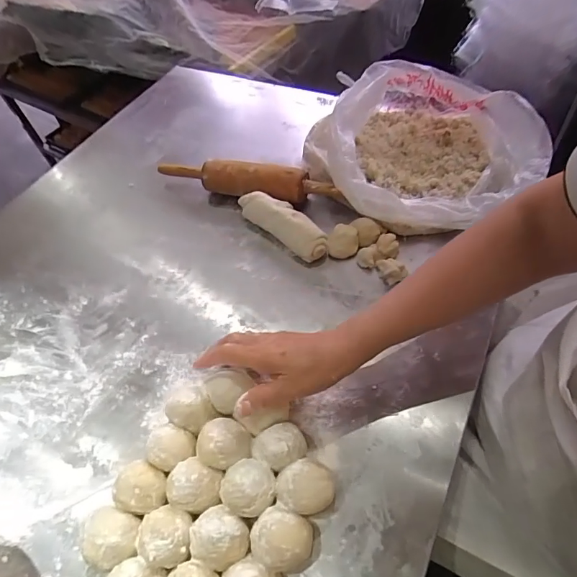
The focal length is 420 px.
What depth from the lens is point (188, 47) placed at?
3.331 ft

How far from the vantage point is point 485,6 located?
0.944m

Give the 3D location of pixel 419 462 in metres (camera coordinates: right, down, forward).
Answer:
(0.137, 0.181, 0.433)

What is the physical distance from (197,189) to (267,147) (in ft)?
0.602

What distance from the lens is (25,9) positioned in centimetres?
125.0

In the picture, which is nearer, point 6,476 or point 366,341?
point 366,341

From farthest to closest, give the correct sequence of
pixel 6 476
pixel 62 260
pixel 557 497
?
pixel 62 260 > pixel 6 476 > pixel 557 497

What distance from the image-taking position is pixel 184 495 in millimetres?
394

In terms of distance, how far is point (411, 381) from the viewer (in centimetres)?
48.7

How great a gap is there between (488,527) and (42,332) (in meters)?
0.603

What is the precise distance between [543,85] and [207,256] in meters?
0.924

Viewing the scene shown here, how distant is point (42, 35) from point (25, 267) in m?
0.996

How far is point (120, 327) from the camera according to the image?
570mm

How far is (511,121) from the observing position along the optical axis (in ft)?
2.068

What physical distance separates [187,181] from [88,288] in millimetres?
241

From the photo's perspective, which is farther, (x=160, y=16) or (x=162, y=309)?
(x=160, y=16)

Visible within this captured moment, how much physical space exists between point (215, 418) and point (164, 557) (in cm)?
13.0

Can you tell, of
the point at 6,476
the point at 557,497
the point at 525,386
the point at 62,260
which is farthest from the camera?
the point at 62,260

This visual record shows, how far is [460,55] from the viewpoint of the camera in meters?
1.049

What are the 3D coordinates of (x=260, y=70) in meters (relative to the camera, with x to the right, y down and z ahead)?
(-0.066, -0.523, 1.004)

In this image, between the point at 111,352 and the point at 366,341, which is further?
the point at 111,352

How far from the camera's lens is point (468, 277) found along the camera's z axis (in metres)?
0.401

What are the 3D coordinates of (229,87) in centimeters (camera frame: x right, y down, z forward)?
(-12.7, -43.4, 90.4)
